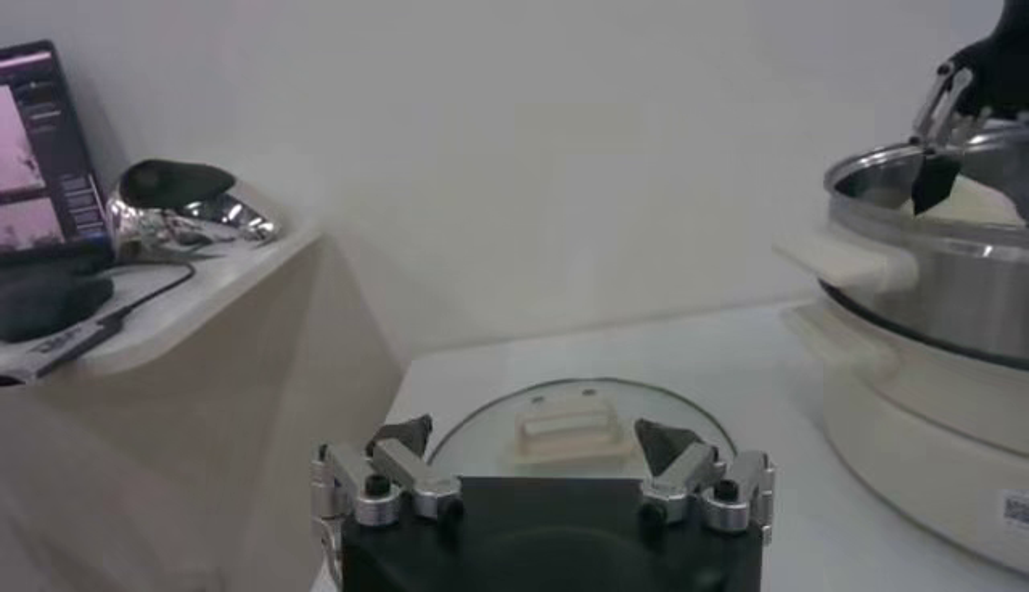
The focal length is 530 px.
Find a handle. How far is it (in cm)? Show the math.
Location: (852, 261)
Edges: (788, 239), (913, 284)
Size in the image = sqrt((913 - 788)^2 + (284 - 239)^2) = 133 px
Physical size: about 7.8 cm
Distance from the camera = focal length * physical size / size in the image = 530 * 7.8 / 133 = 31.1 cm
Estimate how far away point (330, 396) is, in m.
0.77
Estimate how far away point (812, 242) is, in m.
0.35
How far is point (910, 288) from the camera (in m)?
0.30
